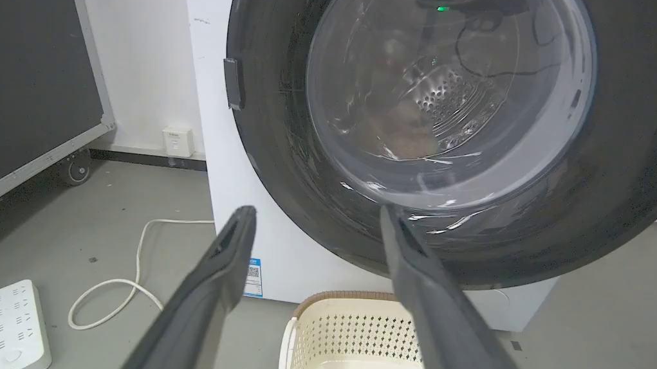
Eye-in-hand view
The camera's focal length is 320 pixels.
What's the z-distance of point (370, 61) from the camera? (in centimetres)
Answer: around 43.6 centimetres
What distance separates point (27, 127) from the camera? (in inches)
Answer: around 31.0 inches
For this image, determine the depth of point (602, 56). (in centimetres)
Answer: around 33.4 centimetres
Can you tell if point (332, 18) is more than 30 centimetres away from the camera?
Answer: yep
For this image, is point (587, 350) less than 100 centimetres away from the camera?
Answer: yep
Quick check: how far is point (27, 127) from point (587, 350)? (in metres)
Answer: around 1.425 metres
